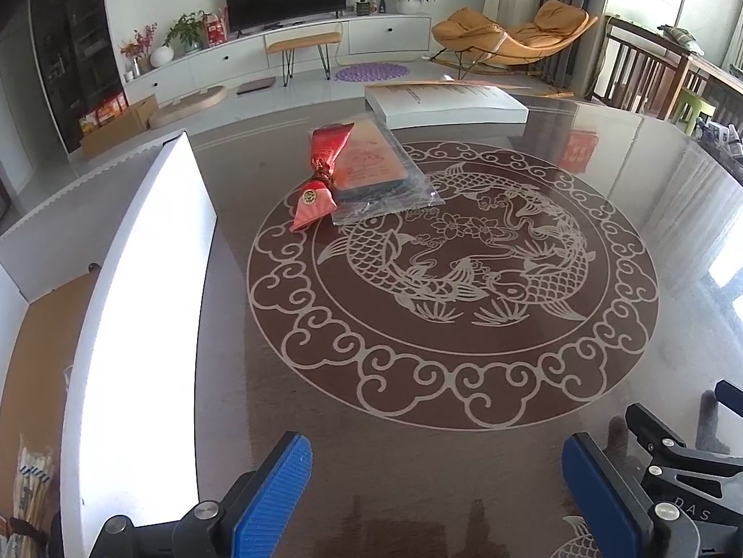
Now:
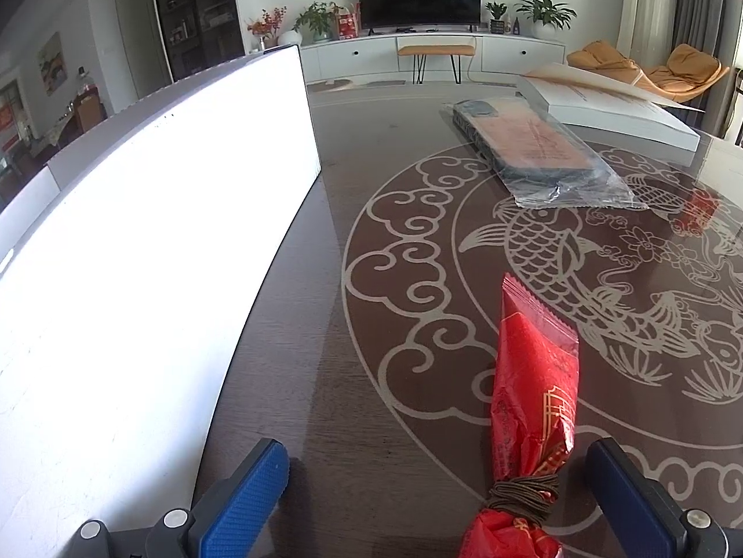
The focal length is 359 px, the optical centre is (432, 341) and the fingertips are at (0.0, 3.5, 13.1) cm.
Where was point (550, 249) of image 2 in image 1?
[377, 248]
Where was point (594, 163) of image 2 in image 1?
[407, 172]
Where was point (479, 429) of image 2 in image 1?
[341, 367]
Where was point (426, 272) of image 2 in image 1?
[298, 283]
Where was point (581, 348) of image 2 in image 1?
[397, 309]
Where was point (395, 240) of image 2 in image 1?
[277, 265]
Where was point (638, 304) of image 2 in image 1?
[439, 272]
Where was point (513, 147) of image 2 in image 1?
[345, 172]
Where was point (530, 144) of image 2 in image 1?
[358, 166]
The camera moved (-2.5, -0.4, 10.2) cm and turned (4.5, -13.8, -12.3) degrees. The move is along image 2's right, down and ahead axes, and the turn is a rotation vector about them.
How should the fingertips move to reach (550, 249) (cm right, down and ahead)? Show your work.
Same point in image 1: (377, 248)
Lens distortion: too large to triangulate
Depth ≈ 17.7 cm
Right of the camera ≈ 6.2 cm
Down from the camera ≈ -4.8 cm
Offset = (right, down, depth) - fingertips = (6.2, -4.8, 17.7) - (0.0, 3.5, 13.1) = (6.2, -8.3, 4.6) cm
Between the fingers? no
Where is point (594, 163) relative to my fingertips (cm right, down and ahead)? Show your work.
Same point in image 1: (407, 172)
Lens distortion: too large to triangulate
Depth ≈ 22.1 cm
Right of the camera ≈ 12.0 cm
Down from the camera ≈ -13.1 cm
Offset = (right, down, depth) - fingertips = (12.0, -13.1, 22.1) - (0.0, 3.5, 13.1) = (12.0, -16.6, 9.0) cm
Between the fingers? no
